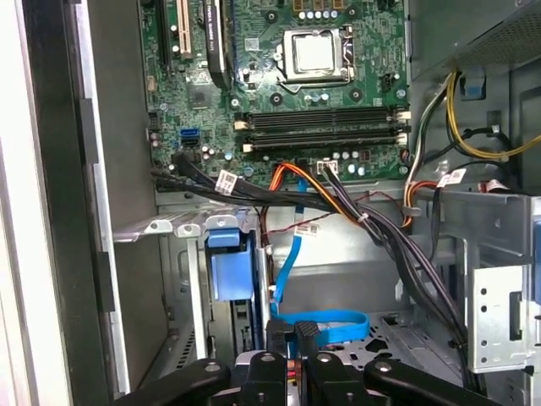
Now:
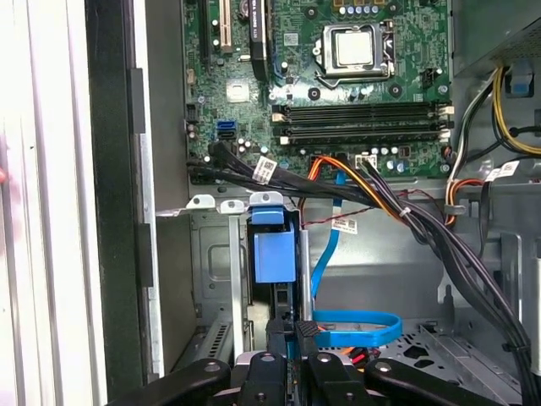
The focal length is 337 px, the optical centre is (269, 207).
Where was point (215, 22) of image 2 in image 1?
[173, 27]
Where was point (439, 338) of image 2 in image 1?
[399, 330]
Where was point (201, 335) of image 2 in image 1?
[175, 337]
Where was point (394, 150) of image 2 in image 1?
[354, 154]
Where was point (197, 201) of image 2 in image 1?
[155, 226]
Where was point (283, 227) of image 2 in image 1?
[240, 247]
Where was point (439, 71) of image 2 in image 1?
[396, 76]
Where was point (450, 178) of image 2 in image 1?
[408, 181]
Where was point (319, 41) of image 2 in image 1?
[279, 46]
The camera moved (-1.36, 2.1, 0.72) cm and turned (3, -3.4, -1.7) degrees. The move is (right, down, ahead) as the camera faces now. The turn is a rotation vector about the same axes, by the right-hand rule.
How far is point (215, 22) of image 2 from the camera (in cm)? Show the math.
In image 1: (173, 27)
Lens distortion: small
Corrected for the turn = (173, 27) rotated by (-3, 3.4, 1.7) degrees = (201, 49)
Shift in y = 49 − 22 = 27 px
Pixels from centre = 49 − 207 = -158 px
Depth = (focal length × move down − pixels from centre × move ahead) ÷ shift = (337 × 2.1 − (-158) × 0.72) ÷ 27 = (707.7 − (-113.76)) ÷ 27 = 821.46 ÷ 27 = 30.4 cm
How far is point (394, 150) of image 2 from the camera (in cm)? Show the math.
In image 1: (354, 154)
Lens distortion: small
Corrected for the turn = (354, 154) rotated by (-3, 3.4, 1.7) degrees = (376, 174)
Shift in y = 174 − 150 = 24 px
Pixels from centre = 174 − 207 = -33 px
Depth = (focal length × move down − pixels from centre × move ahead) ÷ shift = (337 × 2.1 − (-33) × 0.72) ÷ 24 = (707.7 − (-23.76)) ÷ 24 = 731.46 ÷ 24 = 30.5 cm
